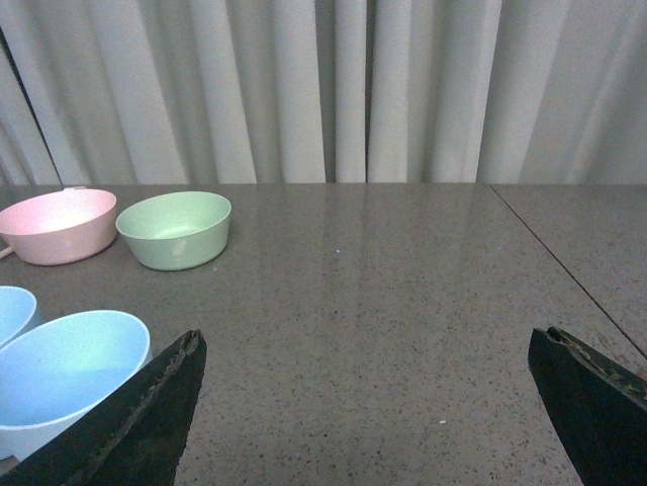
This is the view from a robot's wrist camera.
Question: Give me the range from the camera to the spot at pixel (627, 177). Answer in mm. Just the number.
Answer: 631

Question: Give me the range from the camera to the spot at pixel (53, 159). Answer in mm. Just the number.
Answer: 617

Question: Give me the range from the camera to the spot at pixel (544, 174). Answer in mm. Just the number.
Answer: 653

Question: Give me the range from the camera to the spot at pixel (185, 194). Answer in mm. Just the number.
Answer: 481

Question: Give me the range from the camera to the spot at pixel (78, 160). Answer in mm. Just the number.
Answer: 621

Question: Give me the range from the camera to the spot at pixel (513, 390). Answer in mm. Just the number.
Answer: 275

